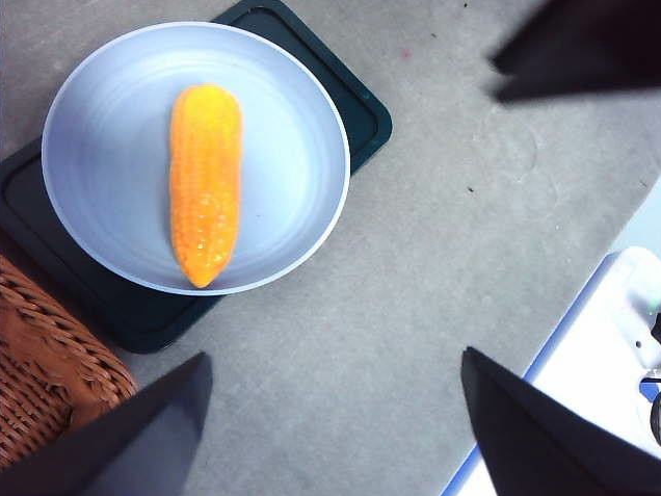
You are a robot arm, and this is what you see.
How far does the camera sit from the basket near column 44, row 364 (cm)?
Looks like 26.8 centimetres.
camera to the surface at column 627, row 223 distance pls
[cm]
Its depth is about 43.3 centimetres.
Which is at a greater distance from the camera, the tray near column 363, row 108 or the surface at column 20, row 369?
That would be the tray near column 363, row 108.
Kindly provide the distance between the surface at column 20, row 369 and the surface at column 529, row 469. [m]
0.290 metres
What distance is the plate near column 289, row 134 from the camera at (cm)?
36.6 centimetres from the camera.
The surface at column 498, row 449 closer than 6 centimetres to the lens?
Nope.
